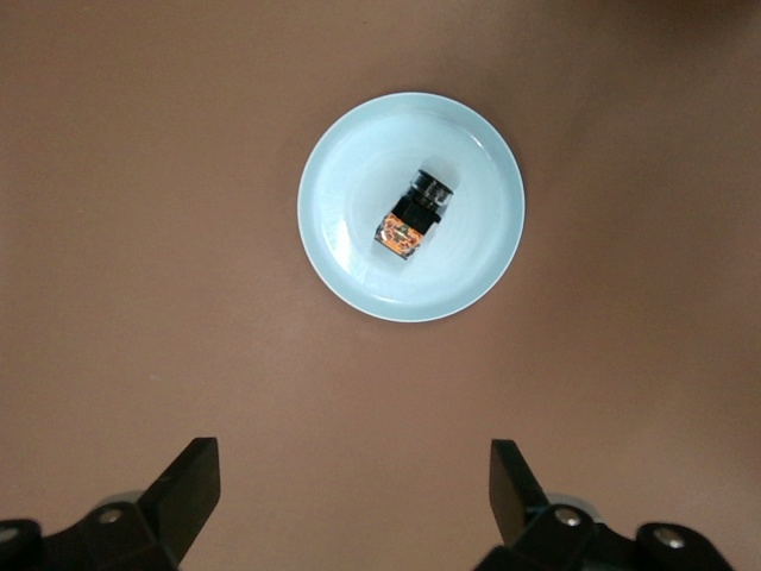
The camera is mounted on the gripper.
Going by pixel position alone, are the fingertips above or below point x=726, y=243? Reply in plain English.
The fingertips appear below point x=726, y=243 in the 2D image.
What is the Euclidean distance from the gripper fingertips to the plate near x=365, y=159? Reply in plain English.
The plate is 28cm away.
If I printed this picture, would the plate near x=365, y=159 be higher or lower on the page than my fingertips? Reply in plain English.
In the picture, the plate near x=365, y=159 appears higher than the fingertips.
